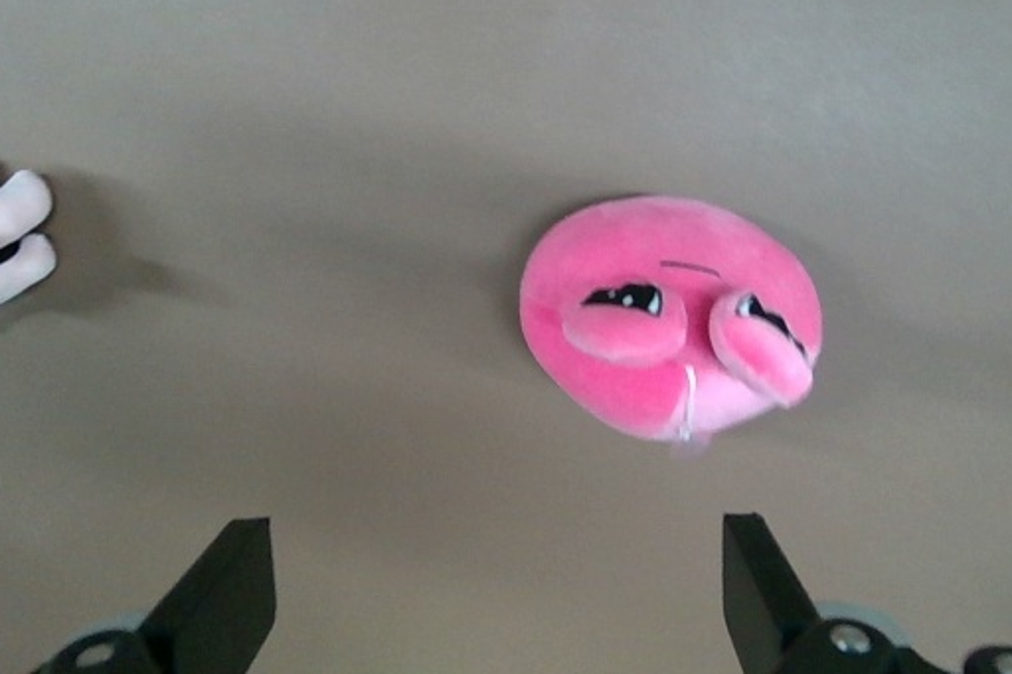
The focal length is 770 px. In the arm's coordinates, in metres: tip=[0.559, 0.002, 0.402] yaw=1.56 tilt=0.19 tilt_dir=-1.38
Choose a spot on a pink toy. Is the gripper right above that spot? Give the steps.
Pink toy: at (669, 315)
Going straight down, the gripper lands at: (606, 297)
Offset right in the picture ≈ 0.032 m
Offset up in the picture ≈ -0.006 m
Picture right, in the arm's axes = (cos(yaw), sin(yaw)) = (cos(1.56), sin(1.56)) = (0.011, 1.000)
Picture up, in the arm's axes = (-sin(yaw), cos(yaw)) = (-1.000, 0.011)
Move = offset right × picture right + offset up × picture up = 0.032 × (0.011, 1.000) + (-0.006) × (-1.000, 0.011) = (0.006, 0.032) m
New position = tip + move = (0.559, 0.002) + (0.006, 0.032) = (0.565, 0.034) m
Length of the move = √(0.006² + 0.032²) = 0.033 m
Lined up (within 0.02 m)? 0.033 ≥ 0.02, so no
